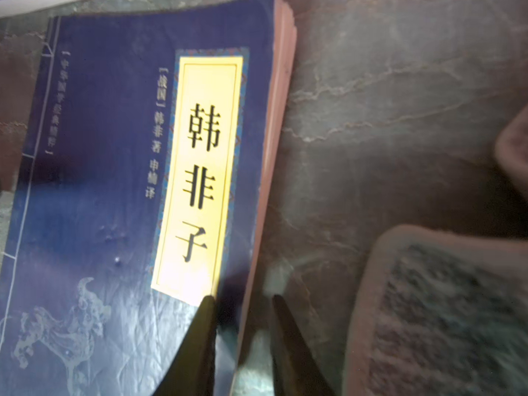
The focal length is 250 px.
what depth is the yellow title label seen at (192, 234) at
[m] It's about 0.100 metres away.
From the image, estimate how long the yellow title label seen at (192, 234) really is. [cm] I make the yellow title label seen at (192, 234) about 9.1 centimetres.
